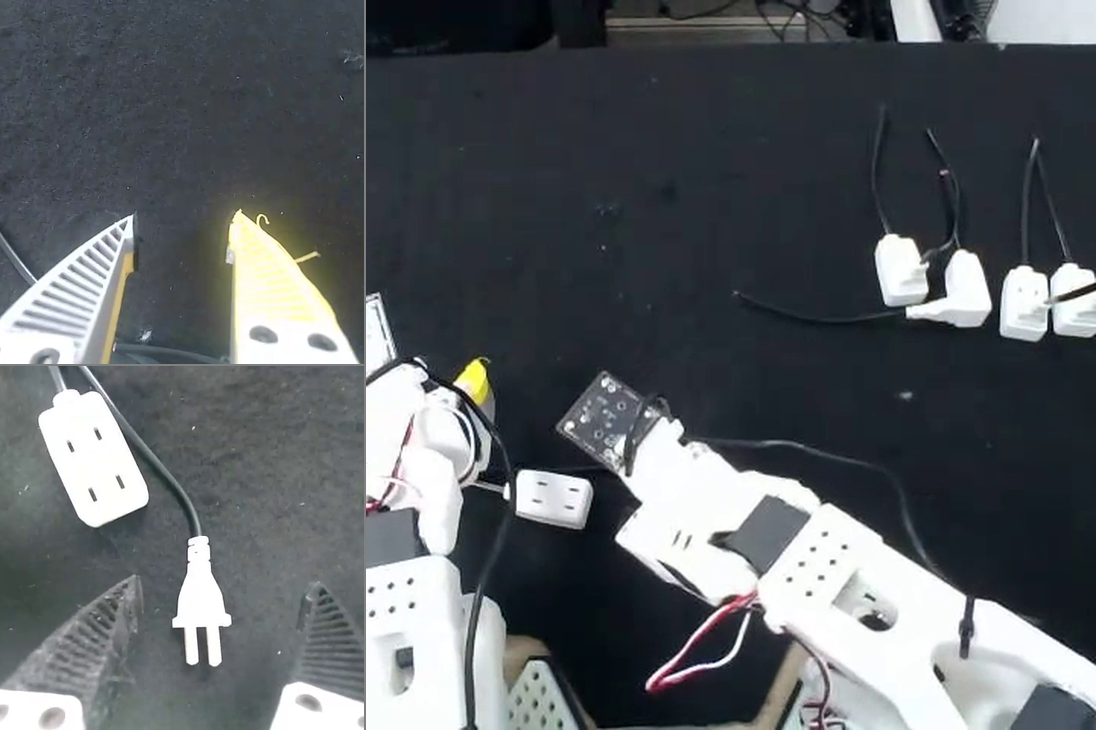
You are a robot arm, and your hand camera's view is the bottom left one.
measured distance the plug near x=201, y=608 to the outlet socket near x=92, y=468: 7.5 cm.
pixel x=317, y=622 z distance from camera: 10.1 cm.
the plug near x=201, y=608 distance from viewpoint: 14.4 cm.
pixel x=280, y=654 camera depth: 15.5 cm.
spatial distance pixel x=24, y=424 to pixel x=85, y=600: 8.5 cm.
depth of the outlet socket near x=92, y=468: 14.5 cm.
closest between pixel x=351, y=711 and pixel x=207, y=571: Pixel x=351, y=711.
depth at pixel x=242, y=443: 15.8 cm.
